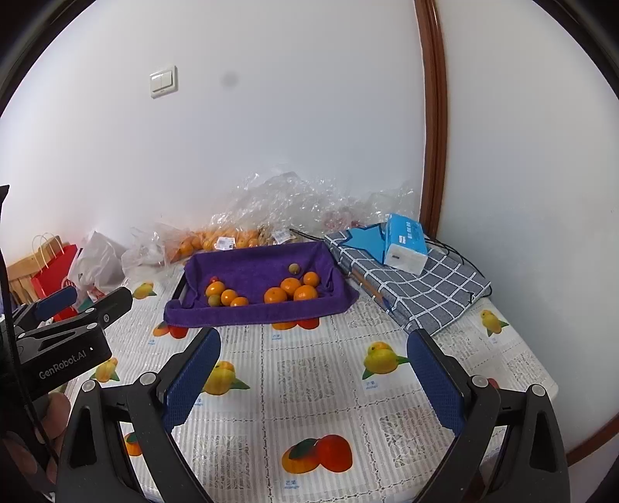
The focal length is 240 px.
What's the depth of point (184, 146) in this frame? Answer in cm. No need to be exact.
55
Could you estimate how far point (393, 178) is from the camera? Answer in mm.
695
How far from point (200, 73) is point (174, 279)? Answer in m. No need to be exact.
0.57
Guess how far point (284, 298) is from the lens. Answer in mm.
419
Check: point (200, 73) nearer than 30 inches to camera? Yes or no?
Yes
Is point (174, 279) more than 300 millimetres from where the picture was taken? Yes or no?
Yes
